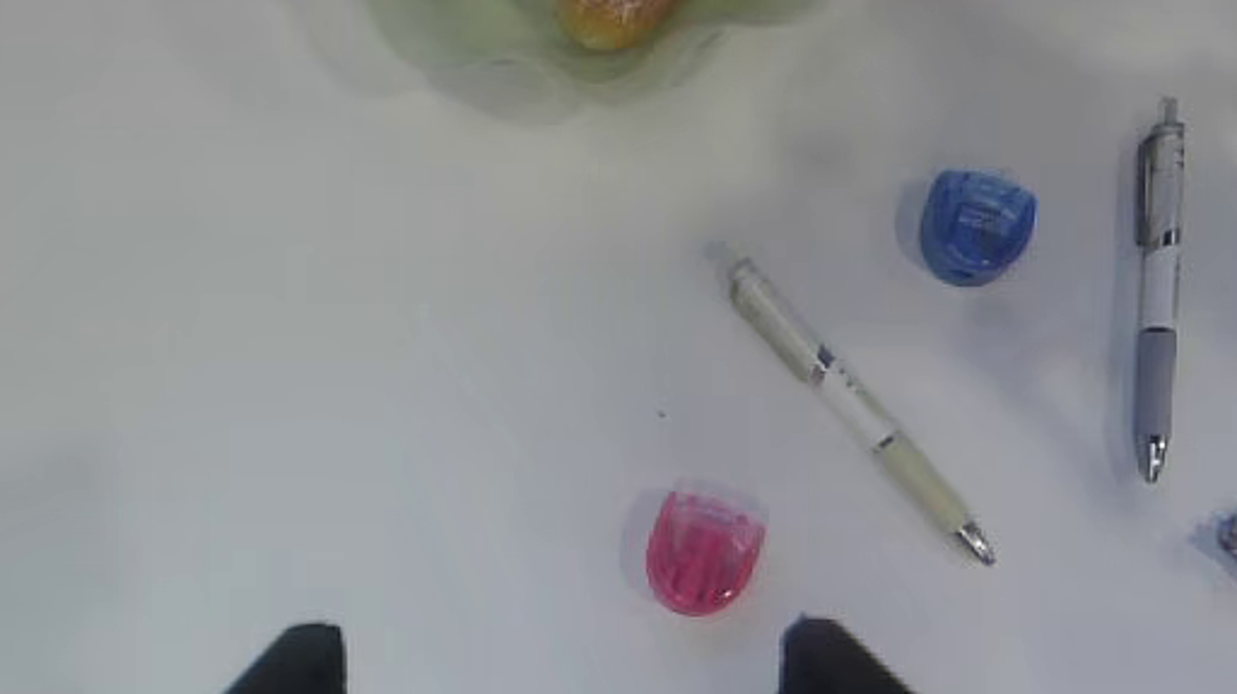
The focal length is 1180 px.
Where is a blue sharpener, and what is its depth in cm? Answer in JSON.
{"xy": [980, 215], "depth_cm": 43.4}
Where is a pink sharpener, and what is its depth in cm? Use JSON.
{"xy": [707, 540], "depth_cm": 41.2}
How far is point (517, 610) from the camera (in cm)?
42.1
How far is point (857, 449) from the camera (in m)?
0.432
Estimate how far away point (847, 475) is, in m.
0.430
